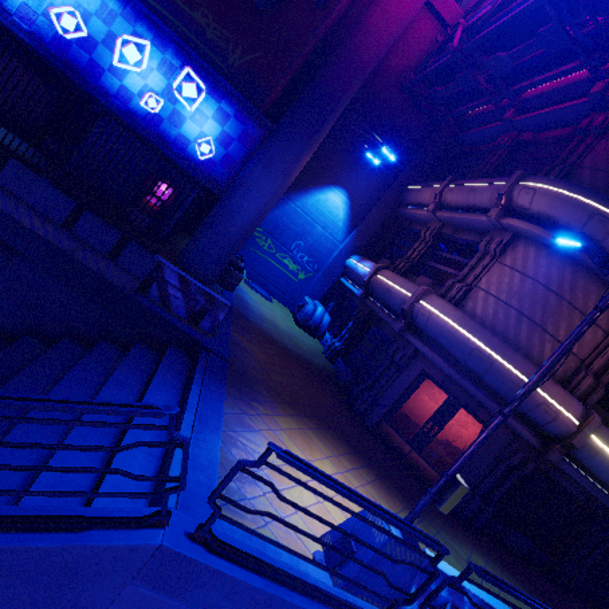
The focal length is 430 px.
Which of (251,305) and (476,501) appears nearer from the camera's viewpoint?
(476,501)

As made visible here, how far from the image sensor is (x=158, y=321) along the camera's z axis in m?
9.83

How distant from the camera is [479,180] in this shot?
15.6m

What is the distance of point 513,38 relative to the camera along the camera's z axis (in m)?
14.0

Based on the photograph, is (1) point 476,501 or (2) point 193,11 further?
(2) point 193,11

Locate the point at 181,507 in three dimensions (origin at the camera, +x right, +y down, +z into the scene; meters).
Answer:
(-1.40, 2.35, 4.91)

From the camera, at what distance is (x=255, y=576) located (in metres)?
4.26

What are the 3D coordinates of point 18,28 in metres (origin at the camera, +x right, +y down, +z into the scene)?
(-8.32, -8.02, 13.82)

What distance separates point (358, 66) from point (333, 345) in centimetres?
1122

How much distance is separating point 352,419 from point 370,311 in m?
6.26

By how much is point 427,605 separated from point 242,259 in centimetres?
1857

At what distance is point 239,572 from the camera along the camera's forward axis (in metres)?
4.17

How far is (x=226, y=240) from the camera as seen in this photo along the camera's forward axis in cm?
1525

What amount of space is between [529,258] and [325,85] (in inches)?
391

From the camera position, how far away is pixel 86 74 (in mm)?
14286

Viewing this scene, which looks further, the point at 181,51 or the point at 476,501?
the point at 181,51

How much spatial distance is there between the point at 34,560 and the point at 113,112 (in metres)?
14.9

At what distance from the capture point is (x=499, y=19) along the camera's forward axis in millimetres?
14373

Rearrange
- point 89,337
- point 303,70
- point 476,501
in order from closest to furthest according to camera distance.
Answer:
point 89,337 < point 476,501 < point 303,70

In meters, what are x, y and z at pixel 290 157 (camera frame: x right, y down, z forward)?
(-0.42, -5.00, 15.21)

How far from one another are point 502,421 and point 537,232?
8.31m

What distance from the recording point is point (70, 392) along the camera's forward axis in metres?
7.41

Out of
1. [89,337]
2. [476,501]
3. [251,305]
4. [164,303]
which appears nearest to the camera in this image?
[89,337]
